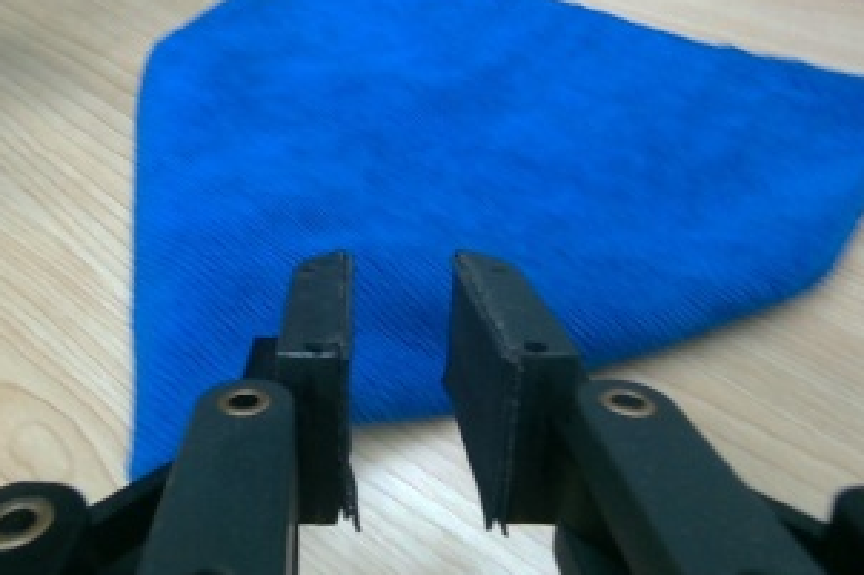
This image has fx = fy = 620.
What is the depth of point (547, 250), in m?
0.195
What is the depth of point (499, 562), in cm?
14.3
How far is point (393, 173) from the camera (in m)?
0.228
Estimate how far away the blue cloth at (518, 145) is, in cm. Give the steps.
Physical span ≈ 27.5 cm
Endpoints: (138, 222), (862, 77)
Span in the image = sqrt((862 - 138)^2 + (222 - 77)^2) = 738 px
Depth = focal length * physical span / span in the image = 620 * 27.5 / 738 = 23.1 cm
